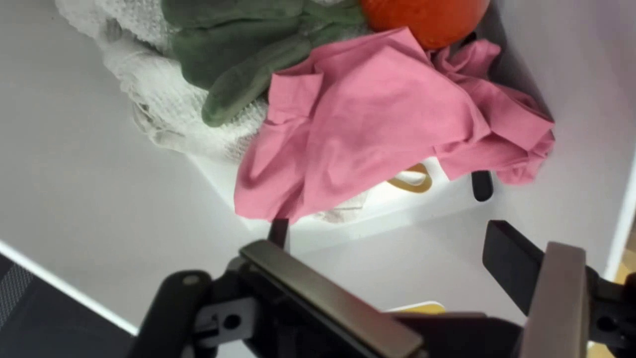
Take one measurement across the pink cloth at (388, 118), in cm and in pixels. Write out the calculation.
Actual size ≈ 17.8 cm
Edges: (251, 142), (527, 95)
Size in pixels = √((527 − 251)² + (142 − 95)²) = 280 px
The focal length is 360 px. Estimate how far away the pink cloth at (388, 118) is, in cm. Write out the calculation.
Depth = focal length × actual size / size in pixels = 360 × 17.8 / 280 = 22.9 cm
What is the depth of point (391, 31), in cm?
20.3
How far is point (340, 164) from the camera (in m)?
0.237
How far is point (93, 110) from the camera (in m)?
0.251
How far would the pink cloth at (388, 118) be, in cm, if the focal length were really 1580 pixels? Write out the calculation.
Depth = focal length × actual size / size in pixels = 1580 × 17.8 / 280 = 100.4 cm
